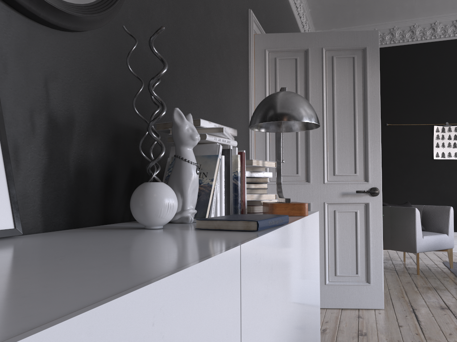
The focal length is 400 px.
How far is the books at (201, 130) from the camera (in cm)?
170.0
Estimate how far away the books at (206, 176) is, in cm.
156.1
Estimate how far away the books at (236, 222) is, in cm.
120.1
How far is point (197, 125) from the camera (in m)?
1.694
